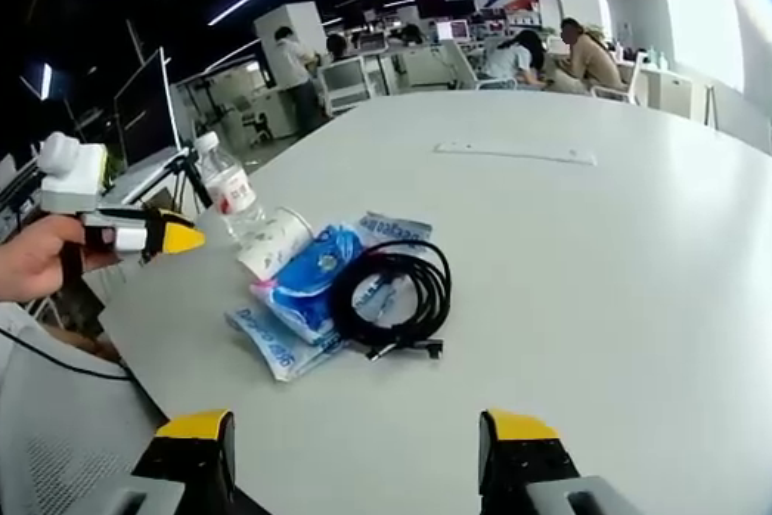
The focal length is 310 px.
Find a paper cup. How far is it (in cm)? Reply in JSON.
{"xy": [269, 248], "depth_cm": 33.1}
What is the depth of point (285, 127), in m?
3.876
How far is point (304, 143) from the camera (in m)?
0.808
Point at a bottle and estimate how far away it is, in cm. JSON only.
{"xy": [223, 177], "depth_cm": 37.3}
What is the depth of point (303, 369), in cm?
25.1
